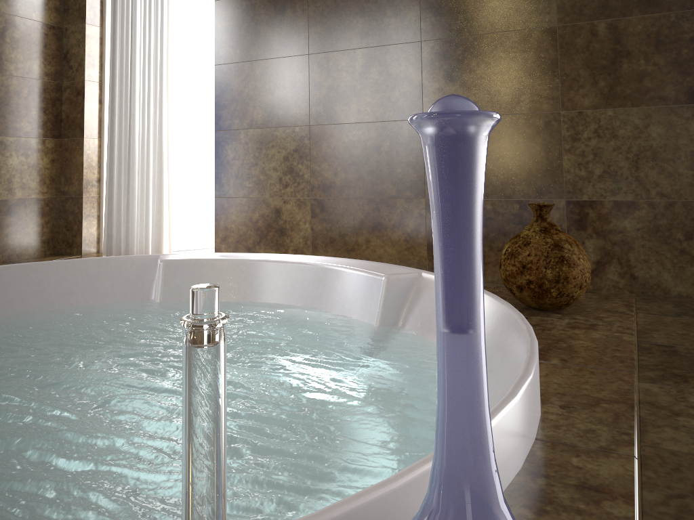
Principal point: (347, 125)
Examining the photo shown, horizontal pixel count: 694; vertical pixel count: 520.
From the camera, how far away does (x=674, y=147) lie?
7.23 ft

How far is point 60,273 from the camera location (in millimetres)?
1906

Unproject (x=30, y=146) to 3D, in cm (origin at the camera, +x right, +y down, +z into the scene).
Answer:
(-188, 13, 349)

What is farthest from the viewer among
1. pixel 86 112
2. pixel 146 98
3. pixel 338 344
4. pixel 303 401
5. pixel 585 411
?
pixel 86 112

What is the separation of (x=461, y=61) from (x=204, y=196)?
2200 millimetres

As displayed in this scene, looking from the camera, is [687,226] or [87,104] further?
[87,104]

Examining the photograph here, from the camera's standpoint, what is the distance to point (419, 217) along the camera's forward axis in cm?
262

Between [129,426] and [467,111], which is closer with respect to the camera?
[467,111]

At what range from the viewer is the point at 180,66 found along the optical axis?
3.99 m

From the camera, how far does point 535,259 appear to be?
1457 millimetres

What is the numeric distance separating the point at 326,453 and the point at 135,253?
8.90ft

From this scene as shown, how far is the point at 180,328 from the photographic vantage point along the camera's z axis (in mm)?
1566

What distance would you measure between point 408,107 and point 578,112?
2.38ft

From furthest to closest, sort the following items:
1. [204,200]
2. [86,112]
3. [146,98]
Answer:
1. [204,200]
2. [86,112]
3. [146,98]

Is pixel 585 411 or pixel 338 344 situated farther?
pixel 338 344

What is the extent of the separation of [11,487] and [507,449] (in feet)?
2.10

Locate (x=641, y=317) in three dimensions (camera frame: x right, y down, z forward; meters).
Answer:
(0.95, 0.62, 1.89)

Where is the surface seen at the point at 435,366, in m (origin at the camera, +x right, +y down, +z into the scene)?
(0.19, 0.51, 1.23)

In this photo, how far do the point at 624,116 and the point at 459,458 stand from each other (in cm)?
223

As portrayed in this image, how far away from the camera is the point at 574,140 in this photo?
92.9 inches

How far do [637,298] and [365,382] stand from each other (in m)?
1.46

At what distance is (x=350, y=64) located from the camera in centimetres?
282

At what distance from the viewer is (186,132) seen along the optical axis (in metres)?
3.98
